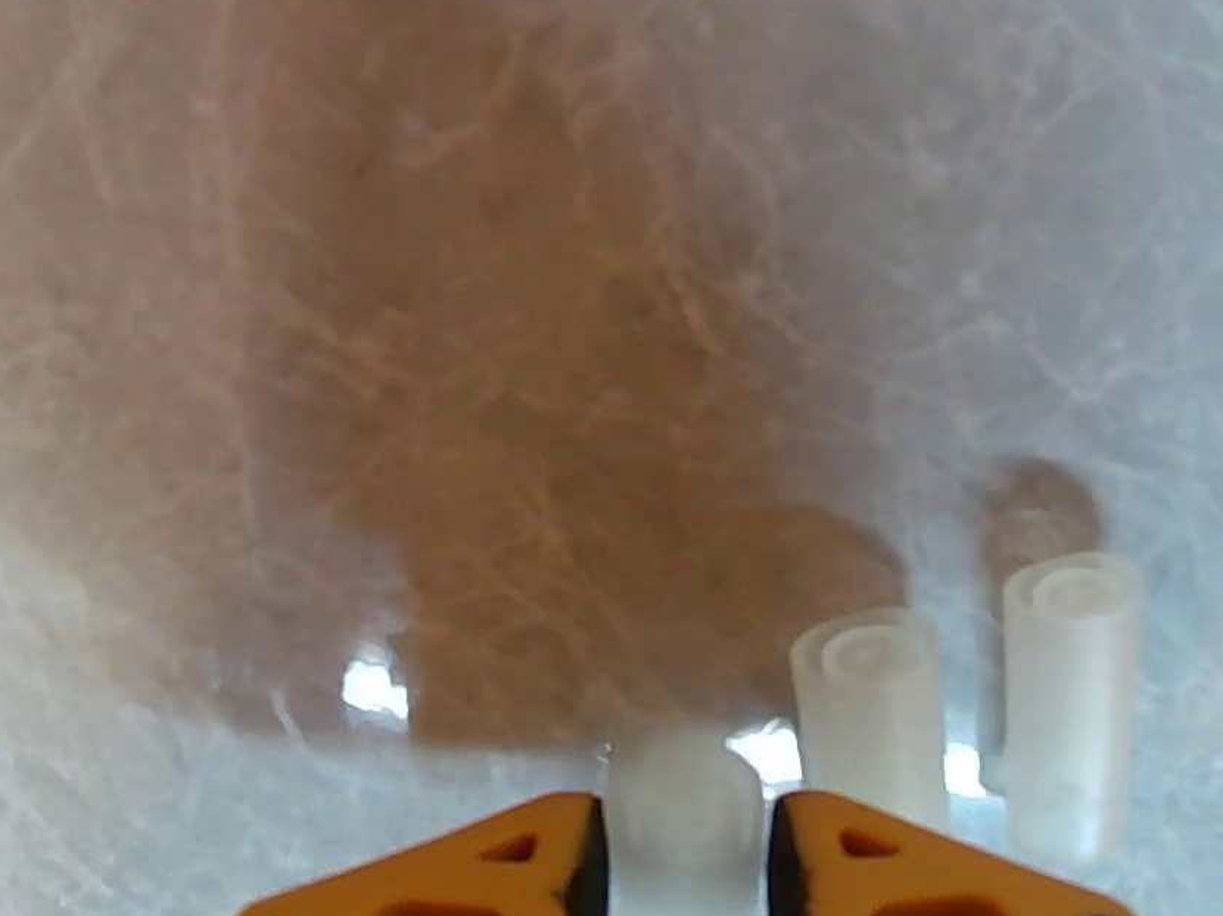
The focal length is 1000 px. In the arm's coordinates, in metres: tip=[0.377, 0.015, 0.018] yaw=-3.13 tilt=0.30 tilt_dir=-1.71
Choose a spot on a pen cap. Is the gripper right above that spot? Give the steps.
Pen cap: at (1070, 614)
Going straight down, the gripper lands at: (608, 729)
Gap right in the picture ≈ 0.049 m
Gap up in the picture ≈ 0.014 m
Picture right, in the arm's axes = (cos(yaw), sin(yaw)) = (cos(-3.13), sin(-3.13)) = (-1.000, -0.012)
Picture up, in the arm's axes = (-sin(yaw), cos(yaw)) = (0.012, -1.000)
Move = gap right × picture right + gap up × picture up = 0.049 × (-1.000, -0.012) + 0.014 × (0.012, -1.000) = (-0.049, -0.015) m
Target = tip + move = (0.377, 0.015) + (-0.049, -0.015) = (0.328, 0.000) m
Length of the move = √((-0.049)² + (-0.015)²) = 0.051 m
Lined up (within 0.02 m)? 0.051 ≥ 0.02, so no
